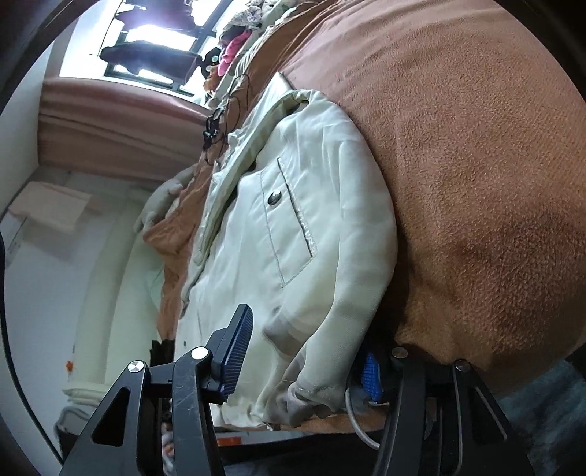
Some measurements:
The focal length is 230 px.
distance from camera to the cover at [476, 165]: 0.069 m
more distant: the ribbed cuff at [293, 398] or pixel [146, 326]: pixel [146, 326]
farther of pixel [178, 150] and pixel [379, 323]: pixel [178, 150]
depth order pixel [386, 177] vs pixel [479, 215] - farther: pixel [386, 177]
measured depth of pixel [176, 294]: 0.995 m
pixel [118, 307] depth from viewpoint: 1.129 m
